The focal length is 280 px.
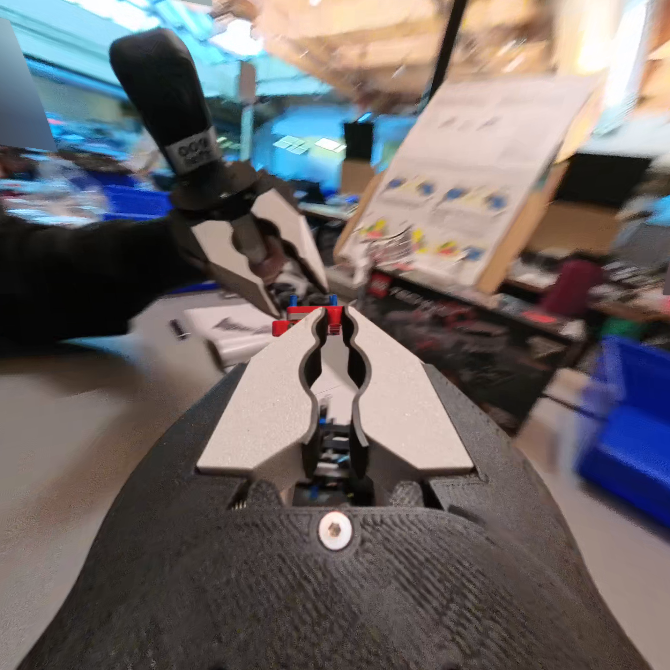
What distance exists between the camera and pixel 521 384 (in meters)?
0.330

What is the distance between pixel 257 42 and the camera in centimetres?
435.2

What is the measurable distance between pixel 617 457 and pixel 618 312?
1.408 m

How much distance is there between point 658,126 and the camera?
4.314 m

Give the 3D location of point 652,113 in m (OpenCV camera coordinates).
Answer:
(4.869, -3.393, 4.307)

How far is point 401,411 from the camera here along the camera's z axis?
0.077m

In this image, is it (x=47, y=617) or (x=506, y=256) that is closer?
(x=47, y=617)

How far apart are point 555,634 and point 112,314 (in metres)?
0.406

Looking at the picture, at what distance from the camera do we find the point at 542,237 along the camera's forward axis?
144.1cm

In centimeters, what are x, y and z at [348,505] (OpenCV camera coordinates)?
(1.1, 13.5, 22.2)

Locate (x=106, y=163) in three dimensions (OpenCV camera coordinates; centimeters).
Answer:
(-105.0, -78.9, 129.1)

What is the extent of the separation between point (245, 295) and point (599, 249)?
69.05 inches

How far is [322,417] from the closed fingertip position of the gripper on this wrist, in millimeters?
193

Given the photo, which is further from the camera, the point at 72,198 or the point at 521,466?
the point at 72,198

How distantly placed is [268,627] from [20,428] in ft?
1.082

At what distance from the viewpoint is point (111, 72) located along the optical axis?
417.1cm

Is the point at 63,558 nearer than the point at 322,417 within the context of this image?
Yes

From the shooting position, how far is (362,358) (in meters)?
0.098

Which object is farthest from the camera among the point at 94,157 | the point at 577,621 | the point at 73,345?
the point at 94,157

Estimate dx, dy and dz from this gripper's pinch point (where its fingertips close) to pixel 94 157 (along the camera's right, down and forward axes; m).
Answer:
(-1.077, -0.778, 1.105)

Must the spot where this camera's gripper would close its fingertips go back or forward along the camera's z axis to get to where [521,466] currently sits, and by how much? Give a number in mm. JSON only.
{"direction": "back", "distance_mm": 88}

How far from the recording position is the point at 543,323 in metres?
0.315

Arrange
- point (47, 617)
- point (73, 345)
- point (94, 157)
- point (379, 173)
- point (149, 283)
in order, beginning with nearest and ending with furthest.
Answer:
point (47, 617)
point (149, 283)
point (73, 345)
point (379, 173)
point (94, 157)

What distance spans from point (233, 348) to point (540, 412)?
44.8cm

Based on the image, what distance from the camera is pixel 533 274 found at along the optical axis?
1575 mm

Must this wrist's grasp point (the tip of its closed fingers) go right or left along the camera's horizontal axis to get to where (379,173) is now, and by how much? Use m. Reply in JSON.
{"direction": "right", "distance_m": 0.097}
